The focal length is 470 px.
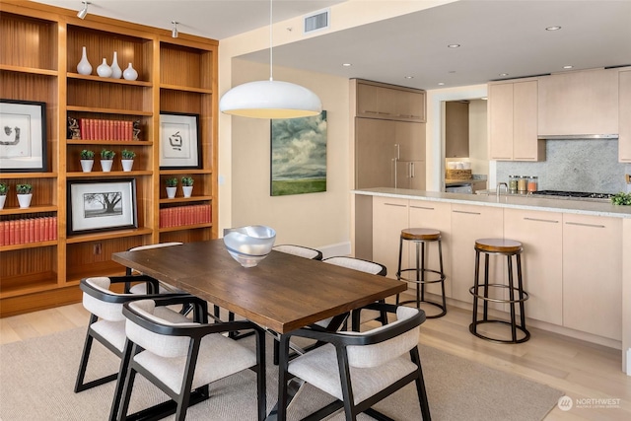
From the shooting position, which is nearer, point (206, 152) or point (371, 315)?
point (371, 315)

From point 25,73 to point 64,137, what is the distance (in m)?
0.64

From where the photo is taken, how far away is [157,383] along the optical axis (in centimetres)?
207

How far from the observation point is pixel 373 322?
150 inches

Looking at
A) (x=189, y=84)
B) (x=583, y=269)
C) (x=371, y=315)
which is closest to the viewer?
(x=583, y=269)

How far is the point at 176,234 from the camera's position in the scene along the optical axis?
17.0ft

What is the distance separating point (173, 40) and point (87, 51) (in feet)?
2.66

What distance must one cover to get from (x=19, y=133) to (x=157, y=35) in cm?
157

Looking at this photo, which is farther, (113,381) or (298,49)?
(298,49)

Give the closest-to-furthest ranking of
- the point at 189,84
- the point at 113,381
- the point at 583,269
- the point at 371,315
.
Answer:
the point at 113,381
the point at 583,269
the point at 371,315
the point at 189,84

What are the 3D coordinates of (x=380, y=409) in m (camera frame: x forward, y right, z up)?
(2.54, 0.35, -1.07)

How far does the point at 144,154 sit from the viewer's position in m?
4.84

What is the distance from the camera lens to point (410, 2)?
342 centimetres

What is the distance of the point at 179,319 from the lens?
261 centimetres

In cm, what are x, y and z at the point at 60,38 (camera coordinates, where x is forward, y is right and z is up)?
(404, -218, 147)

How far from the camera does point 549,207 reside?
3.43m

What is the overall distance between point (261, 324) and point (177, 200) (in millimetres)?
3242

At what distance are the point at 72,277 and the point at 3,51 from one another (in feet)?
6.65

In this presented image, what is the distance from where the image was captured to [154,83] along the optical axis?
4.64m

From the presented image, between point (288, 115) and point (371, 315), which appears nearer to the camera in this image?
point (288, 115)

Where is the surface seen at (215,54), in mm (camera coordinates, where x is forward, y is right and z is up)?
(5117, -1085, 1689)

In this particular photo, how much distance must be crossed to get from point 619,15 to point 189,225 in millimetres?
4254

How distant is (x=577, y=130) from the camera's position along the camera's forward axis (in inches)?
223
